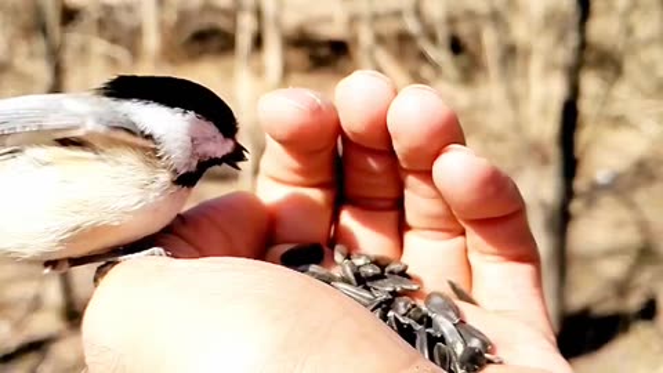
Seen from the camera, pixel (x=119, y=187) lies at a depth of 37.4 cm.
Seen from the camera, the black seed at (x=394, y=283) lies at a depth of 37.2 cm.
Seen from the camera, pixel (x=66, y=169) lies at a depth of 37.9 cm.
Seen from the camera, pixel (x=439, y=311) lies at a depth of 36.6 cm.
Seen from the camera, pixel (x=470, y=165) lies at a depth of 36.3 cm.
Between pixel (x=66, y=169) and the black seed at (x=394, y=283), the distance is 7.8 cm.
The straight-line distance between pixel (x=119, y=187) and pixel (x=439, y=311) is 7.6 cm.
